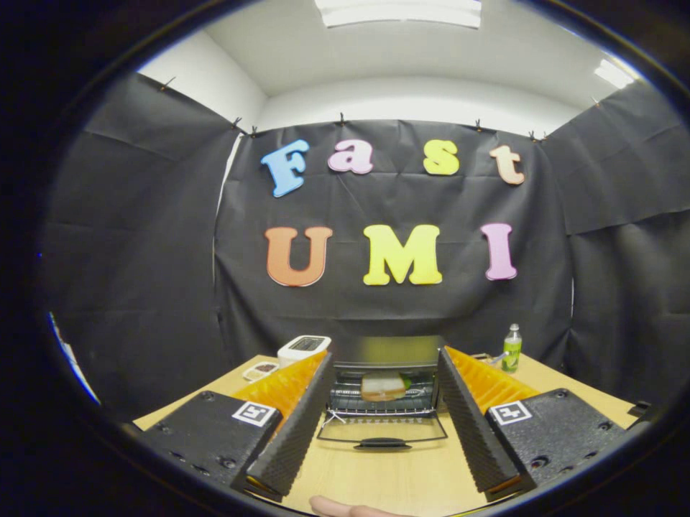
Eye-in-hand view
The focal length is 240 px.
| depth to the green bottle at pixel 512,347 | 53.1 cm. |
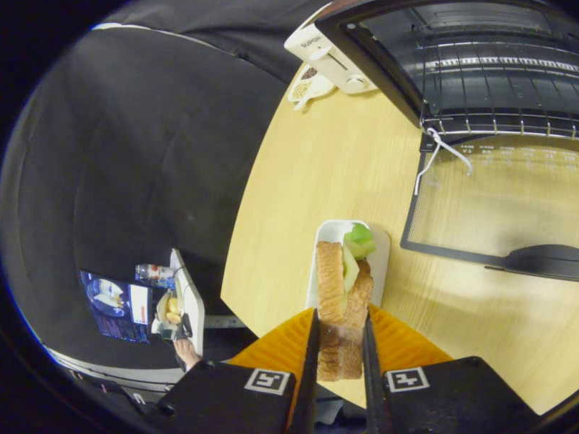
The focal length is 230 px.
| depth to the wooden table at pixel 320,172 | 35.4 cm. |
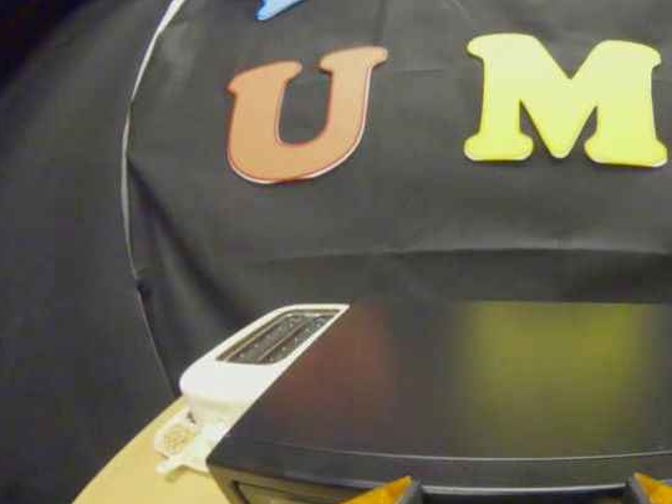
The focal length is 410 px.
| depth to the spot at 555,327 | 22.9 cm. |
